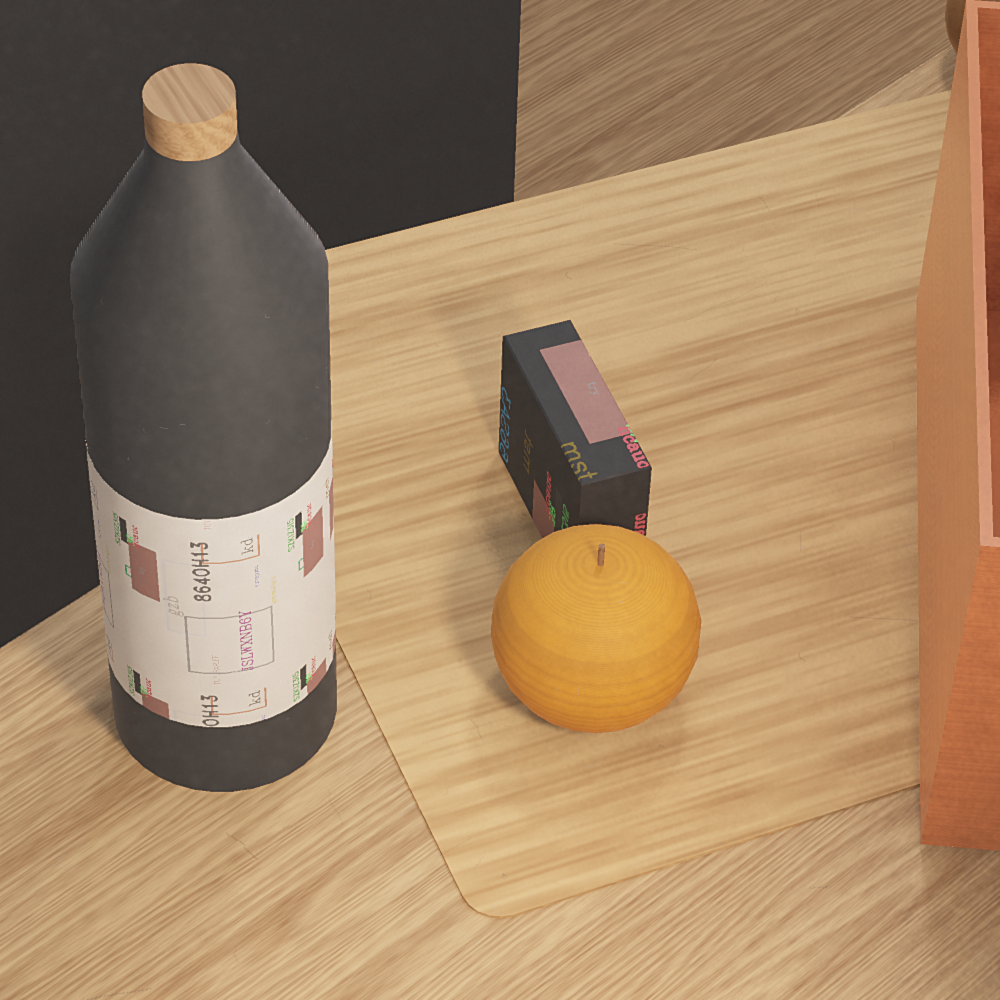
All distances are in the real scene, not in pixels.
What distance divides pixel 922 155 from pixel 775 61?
110.0 cm

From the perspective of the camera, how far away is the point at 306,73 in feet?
5.865

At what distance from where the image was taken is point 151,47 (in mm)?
1683

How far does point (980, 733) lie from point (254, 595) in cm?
26.9

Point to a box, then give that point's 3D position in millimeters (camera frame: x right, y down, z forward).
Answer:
(568, 435), at (27, -26, 1270)

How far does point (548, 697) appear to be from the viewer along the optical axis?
121.9 cm

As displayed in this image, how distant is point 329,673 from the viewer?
1.231 m

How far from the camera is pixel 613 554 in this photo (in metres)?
1.221

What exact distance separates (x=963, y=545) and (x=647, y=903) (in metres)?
0.182

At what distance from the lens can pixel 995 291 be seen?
1.413 m

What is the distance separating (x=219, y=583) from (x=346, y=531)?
185mm

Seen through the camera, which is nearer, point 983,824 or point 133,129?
point 983,824

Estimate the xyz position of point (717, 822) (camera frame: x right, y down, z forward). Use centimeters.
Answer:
(8.3, 12.3, 122.9)

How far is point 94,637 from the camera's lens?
1286 mm

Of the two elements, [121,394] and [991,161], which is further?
[991,161]

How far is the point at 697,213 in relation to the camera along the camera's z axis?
146.5cm

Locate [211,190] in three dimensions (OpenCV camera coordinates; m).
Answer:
(-0.094, -0.101, 1.047)

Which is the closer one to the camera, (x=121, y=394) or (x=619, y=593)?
(x=121, y=394)
